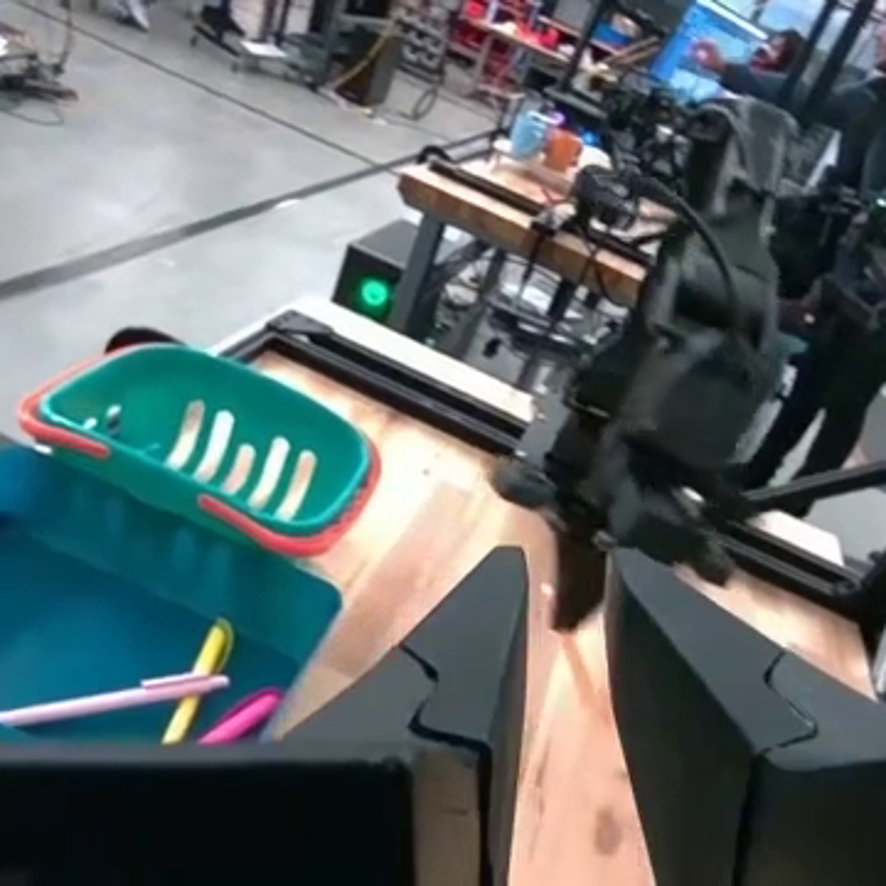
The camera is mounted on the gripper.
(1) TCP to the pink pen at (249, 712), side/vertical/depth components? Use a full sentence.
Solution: Seen from the gripper's frame, the fingertips reach the pink pen at (249, 712) by moving 172 millimetres left, 270 millimetres down and 316 millimetres forward.
